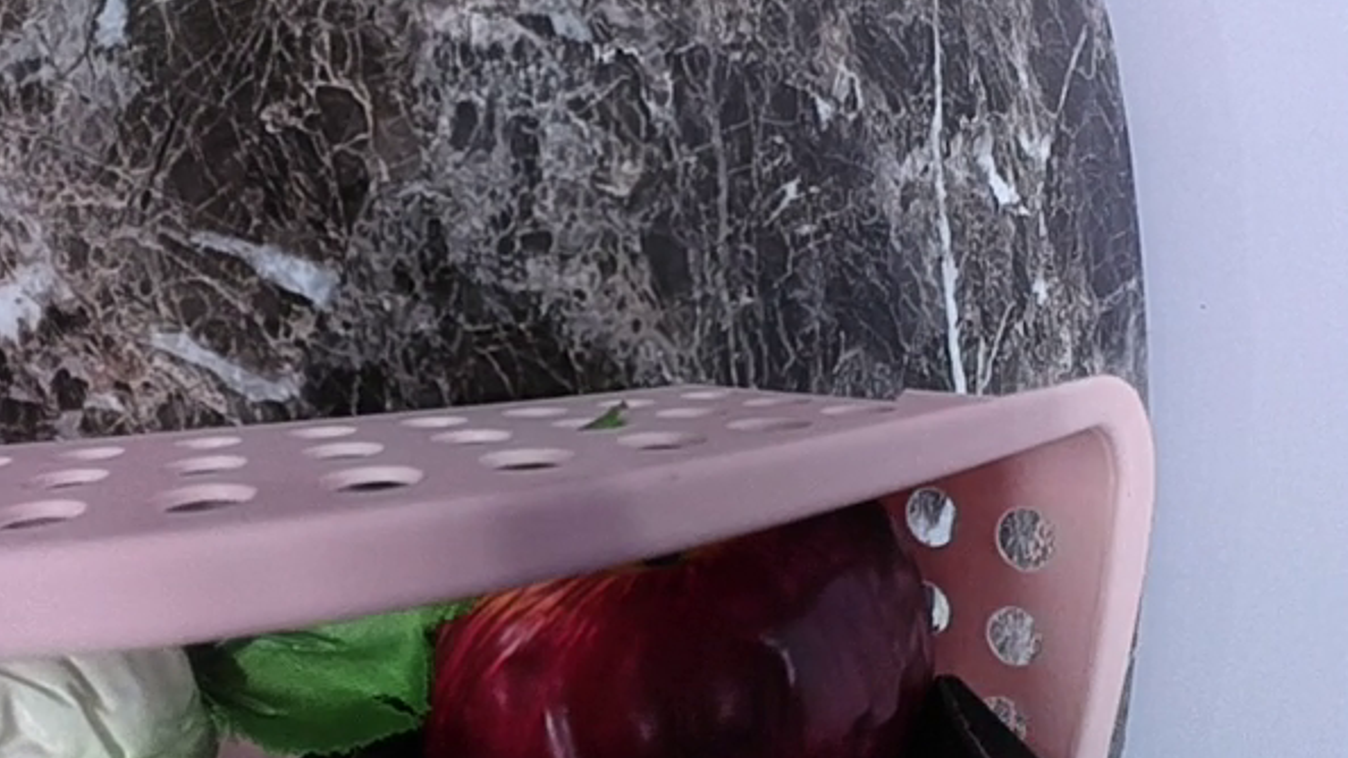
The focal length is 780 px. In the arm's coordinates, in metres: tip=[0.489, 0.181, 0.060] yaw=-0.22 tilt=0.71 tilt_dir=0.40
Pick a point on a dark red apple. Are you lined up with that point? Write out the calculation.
Dark red apple: pixel (702, 709)
Where the gripper would land if it went straight down: (671, 721)
Offset right in the picture ≈ -0.013 m, ignoring height (the point only appears right of the landing spot because of the viewpoint)
Offset up in the picture ≈ 0.018 m
Picture right, in the arm's axes = (cos(yaw), sin(yaw)) = (cos(-0.22), sin(-0.22)) = (0.976, -0.218)
Picture up, in the arm's axes = (-sin(yaw), cos(yaw)) = (0.218, 0.976)
Move = offset right × picture right + offset up × picture up = -0.013 × (0.976, -0.218) + 0.018 × (0.218, 0.976) = (-0.009, 0.020) m
Goal = tip + move = (0.489, 0.181) + (-0.009, 0.020) = (0.480, 0.201) m
Distance to move = √((-0.009)² + 0.020²) = 0.022 m
Lined up (within 0.02 m)? 0.022 ≥ 0.02, so no
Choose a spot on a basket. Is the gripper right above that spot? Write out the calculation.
Basket: pixel (459, 527)
Where the gripper would land if it went straight down: (671, 721)
Offset right in the picture ≈ -0.038 m
Offset up in the picture ≈ 0.044 m
Picture right, in the arm's axes = (cos(yaw), sin(yaw)) = (cos(-0.22), sin(-0.22)) = (0.976, -0.218)
Picture up, in the arm's axes = (-sin(yaw), cos(yaw)) = (0.218, 0.976)
Move = offset right × picture right + offset up × picture up = -0.038 × (0.976, -0.218) + 0.044 × (0.218, 0.976) = (-0.027, 0.051) m
Goal = tip + move = (0.489, 0.181) + (-0.027, 0.051) = (0.462, 0.232) m
Distance to move = √((-0.027)² + 0.051²) = 0.058 m
Lined up (within 0.02 m)? 0.058 ≥ 0.02, so no
